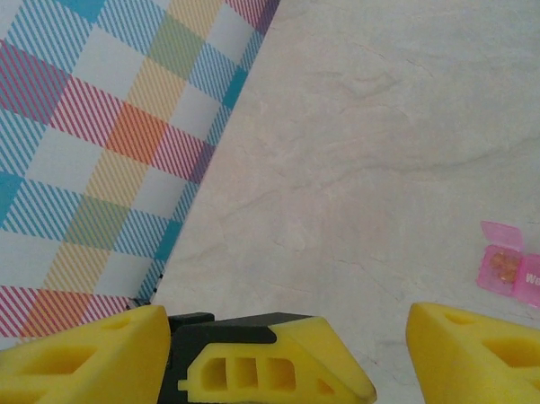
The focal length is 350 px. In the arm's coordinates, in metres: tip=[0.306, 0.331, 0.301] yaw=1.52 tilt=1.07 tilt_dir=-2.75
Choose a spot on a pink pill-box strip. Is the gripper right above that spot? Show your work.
Pink pill-box strip: at (537, 280)
Spot straight below the gripper: (501, 349)
Offset right in the image: about 0.042 m
Offset up in the image: about 0.047 m
Image right, in the arm's axes = (cos(yaw), sin(yaw)) = (cos(1.52), sin(1.52)) = (0.051, 0.999)
Image up, in the arm's axes = (-sin(yaw), cos(yaw)) = (-0.999, 0.051)
Move = offset right * image right + offset up * image up = 0.042 * (0.051, 0.999) + 0.047 * (-0.999, 0.051) = (-0.045, 0.044) m
New position = tip + move = (0.306, 0.331) + (-0.045, 0.044) = (0.261, 0.375) m
Distance to move = sqrt((-0.045)^2 + 0.044^2) = 0.063 m
Lined up (within 0.02 m)? 0.063 >= 0.02, so no
